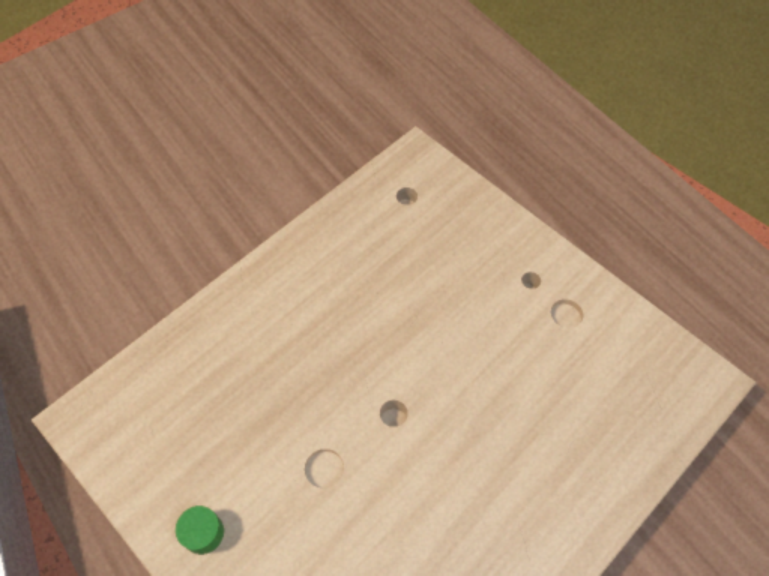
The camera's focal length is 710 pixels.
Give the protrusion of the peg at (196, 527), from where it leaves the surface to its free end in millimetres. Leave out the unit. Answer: 9
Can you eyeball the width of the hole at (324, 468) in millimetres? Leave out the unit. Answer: 13
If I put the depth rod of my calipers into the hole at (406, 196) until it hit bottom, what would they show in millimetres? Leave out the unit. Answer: 8
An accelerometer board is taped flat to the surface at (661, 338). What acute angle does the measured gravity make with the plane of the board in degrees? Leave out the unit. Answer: 90
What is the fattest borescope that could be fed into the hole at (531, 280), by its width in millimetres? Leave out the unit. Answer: 8
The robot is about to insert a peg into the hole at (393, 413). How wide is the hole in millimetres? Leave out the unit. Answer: 10
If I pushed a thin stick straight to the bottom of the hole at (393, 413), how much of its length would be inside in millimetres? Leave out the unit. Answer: 9
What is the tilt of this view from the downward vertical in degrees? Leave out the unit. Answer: 29
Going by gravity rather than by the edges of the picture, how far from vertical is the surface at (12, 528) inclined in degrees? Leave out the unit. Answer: 0
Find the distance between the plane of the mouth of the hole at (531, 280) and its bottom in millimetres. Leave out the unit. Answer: 9
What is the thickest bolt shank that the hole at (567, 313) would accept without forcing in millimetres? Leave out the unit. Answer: 12
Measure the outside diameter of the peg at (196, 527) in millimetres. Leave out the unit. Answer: 13
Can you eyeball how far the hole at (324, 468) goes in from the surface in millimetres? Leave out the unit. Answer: 3
